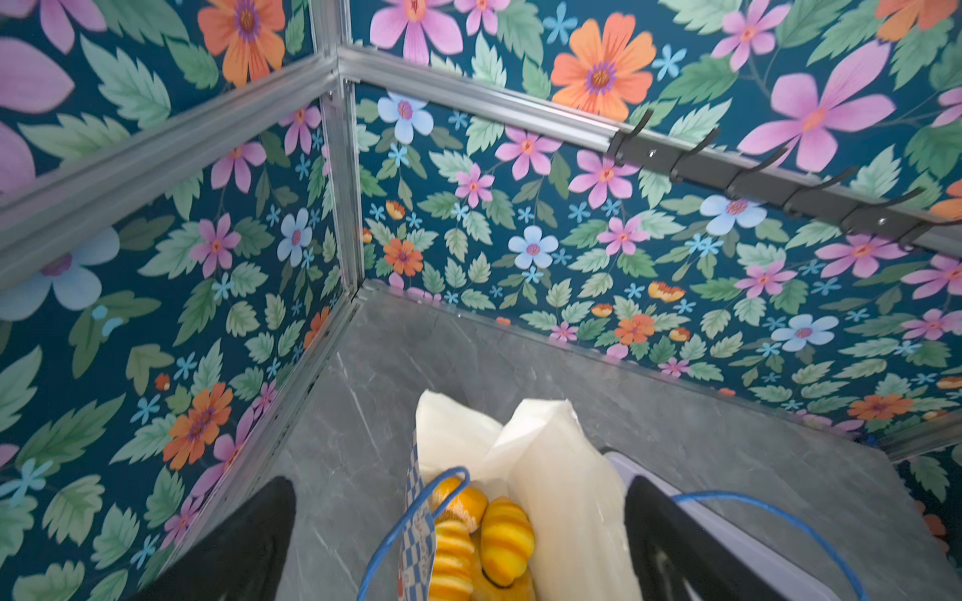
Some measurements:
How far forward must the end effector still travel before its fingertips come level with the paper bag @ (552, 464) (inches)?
~7.2 in
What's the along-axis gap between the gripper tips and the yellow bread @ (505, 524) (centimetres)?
~19.0 cm
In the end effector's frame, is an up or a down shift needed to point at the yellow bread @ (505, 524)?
down
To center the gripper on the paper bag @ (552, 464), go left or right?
right
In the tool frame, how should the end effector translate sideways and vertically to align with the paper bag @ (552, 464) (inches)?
3.8 in right; 8.5 in down
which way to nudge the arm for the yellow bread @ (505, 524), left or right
right
